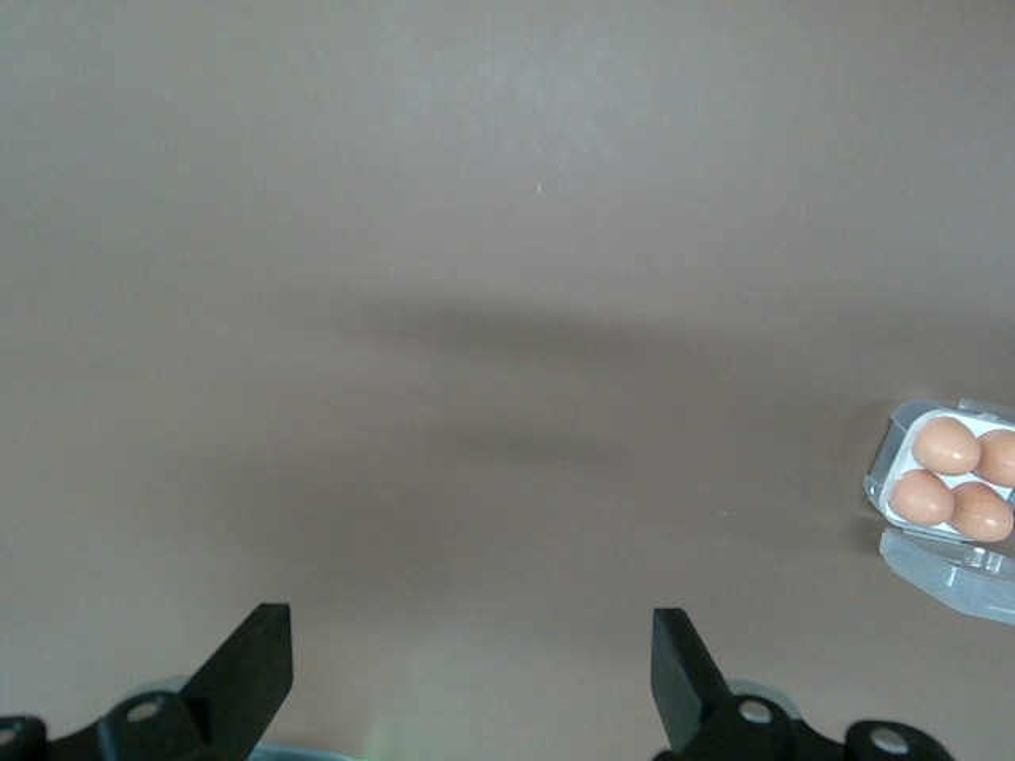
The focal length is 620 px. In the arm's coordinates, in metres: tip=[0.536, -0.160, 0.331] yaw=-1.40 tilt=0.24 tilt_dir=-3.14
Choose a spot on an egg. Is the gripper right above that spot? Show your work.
Egg: pixel (946, 447)
Where the gripper would land: (515, 328)
Gap right in the image ≈ 0.317 m
Gap up in the image ≈ -0.083 m
Image right, in the arm's axes = (cos(yaw), sin(yaw)) = (cos(-1.40), sin(-1.40)) = (0.170, -0.985)
Image up, in the arm's axes = (-sin(yaw), cos(yaw)) = (0.985, 0.170)
Move = gap right × image right + gap up × image up = 0.317 × (0.170, -0.985) + (-0.083) × (0.985, 0.170) = (-0.028, -0.326) m
Target = tip + move = (0.536, -0.160) + (-0.028, -0.326) = (0.508, -0.486) m
Distance to move = √((-0.028)² + (-0.326)²) = 0.327 m
Lined up (within 0.02 m)? 0.327 ≥ 0.02, so no
